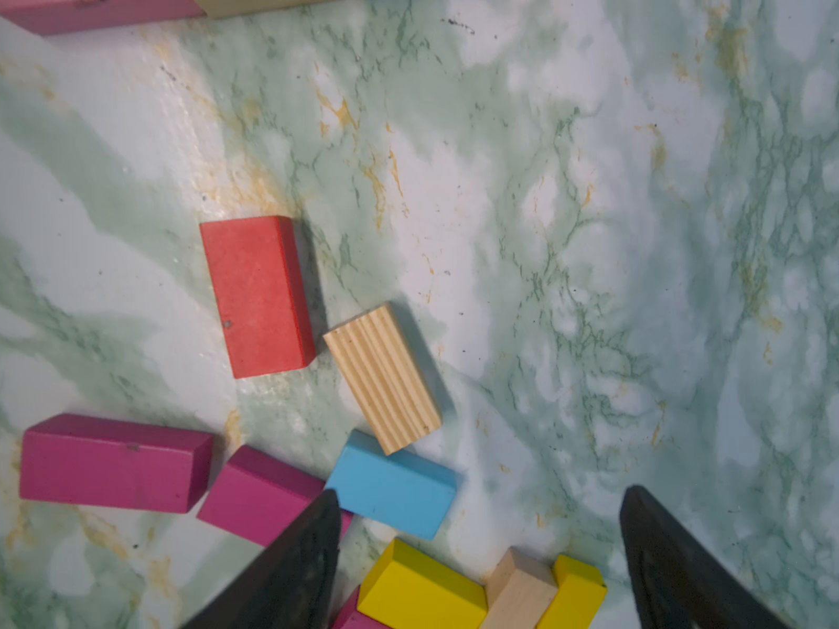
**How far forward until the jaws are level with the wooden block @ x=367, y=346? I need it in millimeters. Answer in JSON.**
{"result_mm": 67}

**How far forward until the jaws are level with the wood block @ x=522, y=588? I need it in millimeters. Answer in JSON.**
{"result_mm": 43}

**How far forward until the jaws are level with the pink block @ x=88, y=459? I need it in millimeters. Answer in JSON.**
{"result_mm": 36}

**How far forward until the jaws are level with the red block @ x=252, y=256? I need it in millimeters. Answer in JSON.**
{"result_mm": 70}

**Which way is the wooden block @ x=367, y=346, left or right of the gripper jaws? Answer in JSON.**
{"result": "left"}

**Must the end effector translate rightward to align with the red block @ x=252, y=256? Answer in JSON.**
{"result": false}

